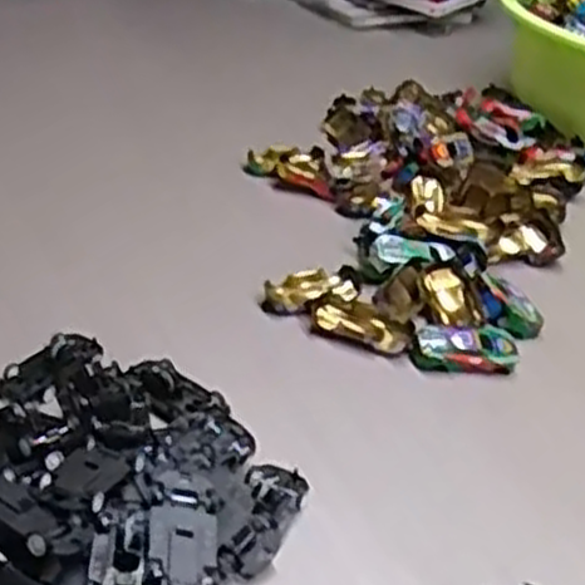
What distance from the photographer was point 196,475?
0.445 meters

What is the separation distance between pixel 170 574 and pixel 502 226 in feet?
1.366

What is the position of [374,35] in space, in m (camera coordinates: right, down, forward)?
(0.102, -0.320, 1.212)

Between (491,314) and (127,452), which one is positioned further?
(491,314)

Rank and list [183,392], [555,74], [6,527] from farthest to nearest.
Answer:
[555,74]
[183,392]
[6,527]

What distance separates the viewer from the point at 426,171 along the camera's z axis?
0.768m

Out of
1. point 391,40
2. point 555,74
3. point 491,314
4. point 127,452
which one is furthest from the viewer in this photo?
point 391,40

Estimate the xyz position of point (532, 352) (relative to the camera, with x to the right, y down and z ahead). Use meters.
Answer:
(0.150, 0.037, 0.625)

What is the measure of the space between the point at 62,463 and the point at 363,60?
0.863 metres

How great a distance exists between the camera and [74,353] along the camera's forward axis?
0.549 m

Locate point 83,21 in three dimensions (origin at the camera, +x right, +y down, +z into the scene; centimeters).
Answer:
(-26.2, -34.0, 119.9)

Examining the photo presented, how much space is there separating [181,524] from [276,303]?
233 mm

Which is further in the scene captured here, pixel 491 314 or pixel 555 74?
pixel 555 74

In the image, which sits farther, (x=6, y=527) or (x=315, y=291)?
(x=315, y=291)

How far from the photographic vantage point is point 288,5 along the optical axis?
47.25 inches

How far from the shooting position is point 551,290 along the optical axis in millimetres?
705

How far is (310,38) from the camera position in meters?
1.201

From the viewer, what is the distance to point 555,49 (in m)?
0.880

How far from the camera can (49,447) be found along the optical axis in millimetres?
464

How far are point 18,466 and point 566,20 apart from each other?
0.647 m

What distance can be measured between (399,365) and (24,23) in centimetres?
78.4

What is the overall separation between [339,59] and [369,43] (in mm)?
45

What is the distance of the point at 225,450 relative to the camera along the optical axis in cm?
49.5
